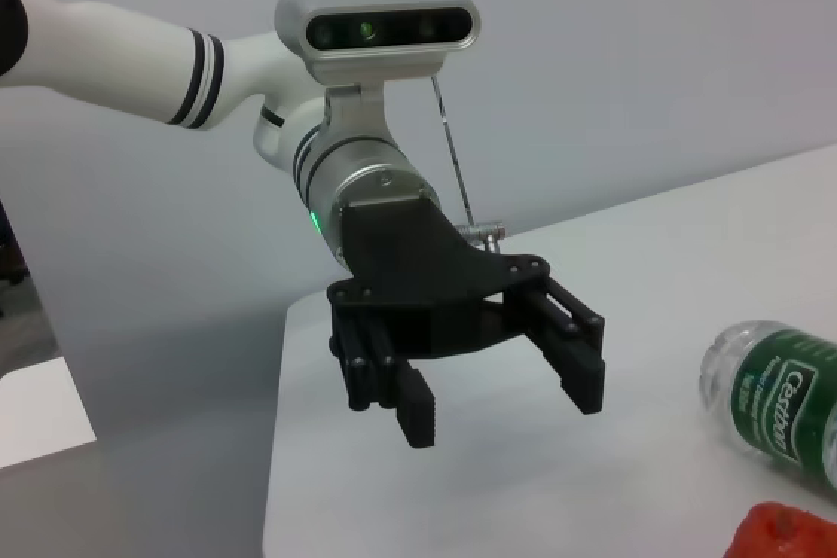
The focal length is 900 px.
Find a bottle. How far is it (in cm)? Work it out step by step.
Pixel: (797, 402)
Edges: (777, 461), (821, 338)
Size in the image = √((821 − 777)² + (461 − 338)²) = 131 px
True size ≈ 5.8 cm
Depth = focal length × true size / size in the image = 900 × 5.8 / 131 = 39.8 cm
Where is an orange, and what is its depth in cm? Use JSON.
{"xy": [805, 536], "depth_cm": 29.5}
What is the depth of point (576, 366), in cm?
34.7
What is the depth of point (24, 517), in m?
1.251
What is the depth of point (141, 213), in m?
0.841
